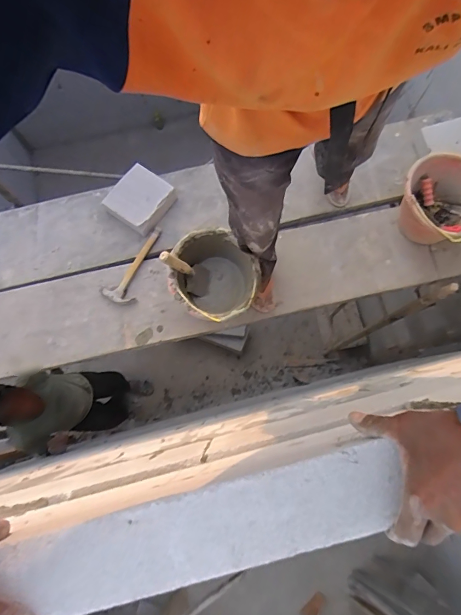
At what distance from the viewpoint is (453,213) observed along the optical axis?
4.443ft

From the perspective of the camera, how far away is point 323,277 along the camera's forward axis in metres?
1.420

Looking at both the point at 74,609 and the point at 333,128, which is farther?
the point at 333,128

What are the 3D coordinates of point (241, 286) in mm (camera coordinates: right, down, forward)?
(39, -73, 1318)

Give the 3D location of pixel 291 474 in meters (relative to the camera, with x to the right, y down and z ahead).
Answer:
(0.057, 0.155, 0.351)

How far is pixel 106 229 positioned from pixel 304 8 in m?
1.379

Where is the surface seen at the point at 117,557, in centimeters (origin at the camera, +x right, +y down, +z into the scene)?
(-10.1, 22.4, 34.0)

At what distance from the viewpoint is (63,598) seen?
333mm

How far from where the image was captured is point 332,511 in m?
0.343

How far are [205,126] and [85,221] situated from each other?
3.412 ft

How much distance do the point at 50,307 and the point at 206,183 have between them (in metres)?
0.762

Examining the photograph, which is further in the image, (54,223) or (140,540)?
(54,223)

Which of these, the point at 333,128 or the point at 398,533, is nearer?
the point at 398,533

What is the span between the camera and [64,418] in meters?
2.311

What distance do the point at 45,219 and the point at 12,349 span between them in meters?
0.521

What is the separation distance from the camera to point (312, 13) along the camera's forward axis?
0.713 feet

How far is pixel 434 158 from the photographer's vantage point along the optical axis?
132.2 cm

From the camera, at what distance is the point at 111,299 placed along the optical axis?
1.404 meters

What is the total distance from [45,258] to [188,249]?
0.594 meters

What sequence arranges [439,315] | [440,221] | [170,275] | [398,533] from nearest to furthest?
[398,533]
[170,275]
[440,221]
[439,315]

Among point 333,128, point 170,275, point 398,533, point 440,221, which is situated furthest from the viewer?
point 440,221

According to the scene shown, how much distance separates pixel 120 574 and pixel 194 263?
109.0cm

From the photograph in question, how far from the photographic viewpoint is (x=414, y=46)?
282 mm
